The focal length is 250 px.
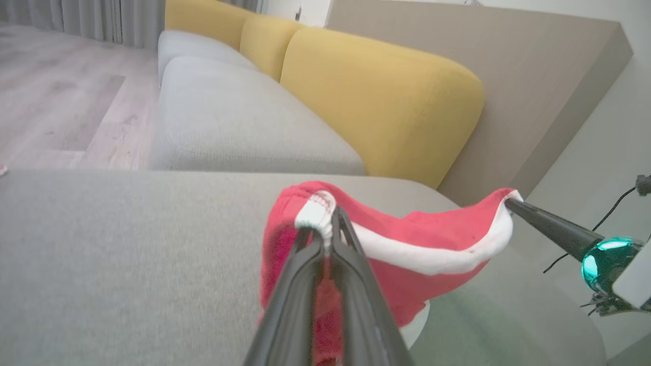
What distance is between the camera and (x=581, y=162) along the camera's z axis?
80.6 cm

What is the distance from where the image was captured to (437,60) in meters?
0.71

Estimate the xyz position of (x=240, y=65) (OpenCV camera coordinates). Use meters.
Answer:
(-0.511, -0.761, 1.453)

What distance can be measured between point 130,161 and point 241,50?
1.79m

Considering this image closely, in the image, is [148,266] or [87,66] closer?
[148,266]

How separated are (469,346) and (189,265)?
0.31 m

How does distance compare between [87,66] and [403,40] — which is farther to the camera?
[87,66]

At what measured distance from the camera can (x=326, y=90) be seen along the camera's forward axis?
108.6 cm

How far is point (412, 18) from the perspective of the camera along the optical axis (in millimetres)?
1077

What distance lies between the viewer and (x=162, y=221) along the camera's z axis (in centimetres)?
27.2

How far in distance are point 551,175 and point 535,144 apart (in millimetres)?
283

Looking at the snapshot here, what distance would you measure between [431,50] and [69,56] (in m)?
2.59

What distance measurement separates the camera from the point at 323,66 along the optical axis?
1118 mm

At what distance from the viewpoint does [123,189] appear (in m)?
0.30

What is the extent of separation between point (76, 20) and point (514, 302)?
156.74 inches

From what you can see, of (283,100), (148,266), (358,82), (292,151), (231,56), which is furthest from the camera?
(231,56)

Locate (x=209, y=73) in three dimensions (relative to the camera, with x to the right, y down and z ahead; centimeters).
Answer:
(-47.3, -48.9, 98.9)

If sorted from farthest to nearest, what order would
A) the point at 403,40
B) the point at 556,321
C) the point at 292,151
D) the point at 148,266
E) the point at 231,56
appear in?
the point at 231,56 > the point at 403,40 > the point at 292,151 > the point at 556,321 > the point at 148,266

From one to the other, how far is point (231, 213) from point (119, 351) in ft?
0.58

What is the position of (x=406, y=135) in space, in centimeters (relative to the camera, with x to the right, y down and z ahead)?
(23.8, -17.5, 74.6)

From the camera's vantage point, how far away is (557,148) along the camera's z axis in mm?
799

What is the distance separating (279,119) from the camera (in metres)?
0.75

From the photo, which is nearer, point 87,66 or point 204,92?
point 204,92
